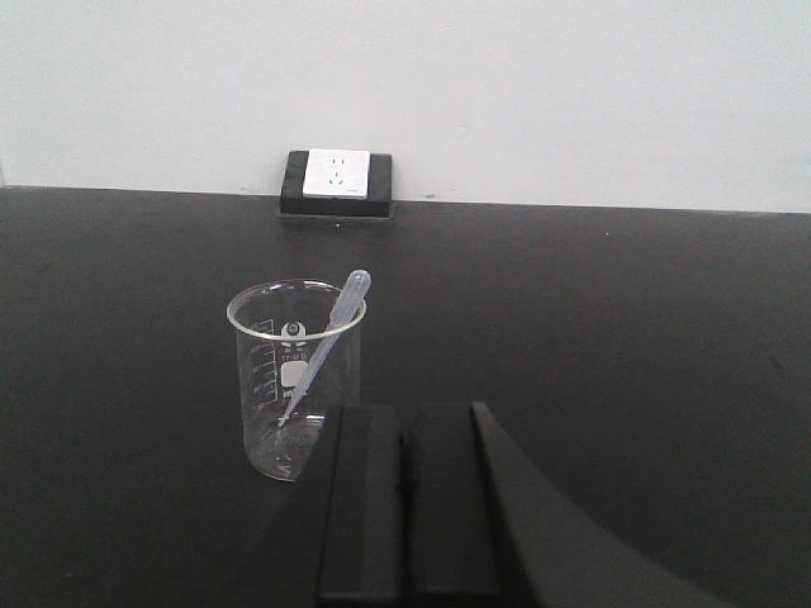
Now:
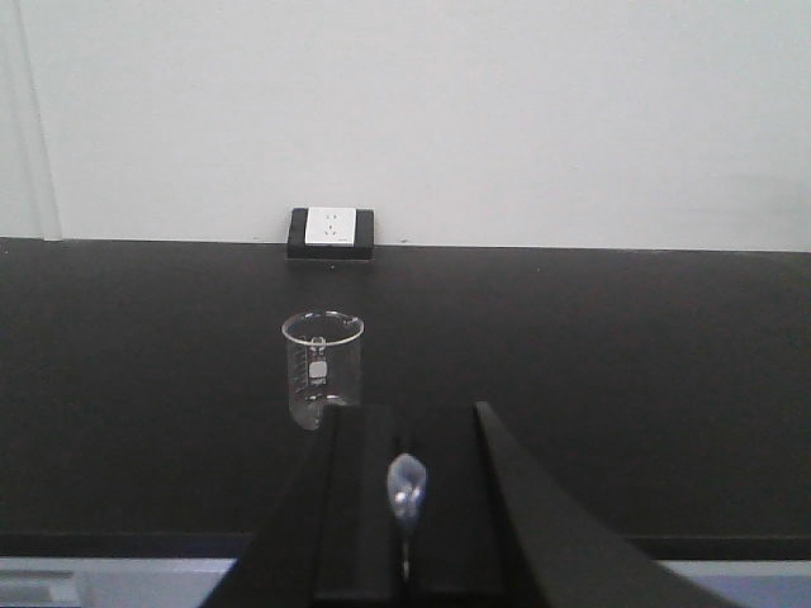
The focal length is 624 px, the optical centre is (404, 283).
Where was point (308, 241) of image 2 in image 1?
[307, 191]
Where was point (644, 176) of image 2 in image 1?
[747, 115]
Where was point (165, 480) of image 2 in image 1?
[3, 577]
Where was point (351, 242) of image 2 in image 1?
[362, 194]
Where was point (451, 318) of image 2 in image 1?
[496, 296]
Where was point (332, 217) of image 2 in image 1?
[339, 162]
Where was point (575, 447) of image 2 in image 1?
[724, 527]
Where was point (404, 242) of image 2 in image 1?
[431, 197]
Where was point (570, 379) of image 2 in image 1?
[686, 395]
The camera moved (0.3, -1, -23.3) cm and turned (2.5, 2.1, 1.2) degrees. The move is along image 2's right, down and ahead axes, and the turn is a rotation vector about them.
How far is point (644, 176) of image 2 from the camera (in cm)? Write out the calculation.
Same point in image 1: (747, 115)
Lens distortion: small
Corrected for the turn = (747, 115) rotated by (-2.5, -2.1, -1.2) degrees = (711, 140)
Parallax in x = 711 - 644 = 67 px
Pixels from centre = 711 - 404 = 307 px
Depth = (focal length * move right - pixels from centre * move ahead) / parallax = (624 * 0.3 - 307 * (-23.3)) / 67 = (187.2 - (-7153.1)) / 67 = 7340.3 / 67 = 109.6 cm
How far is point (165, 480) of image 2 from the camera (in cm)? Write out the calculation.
Same point in image 1: (3, 577)
Lens distortion: small
Corrected for the turn = (3, 577) rotated by (-2.5, -2.1, -1.2) degrees = (-33, 628)
Parallax in x = -33 - 165 = -198 px
Pixels from centre = -33 - 404 = -437 px
Depth = (focal length * move right - pixels from centre * move ahead) / parallax = (624 * 0.3 - (-437) * (-23.3)) / (-198) = (187.2 - 10182.1) / (-198) = -9994.9 / (-198) = 50.5 cm
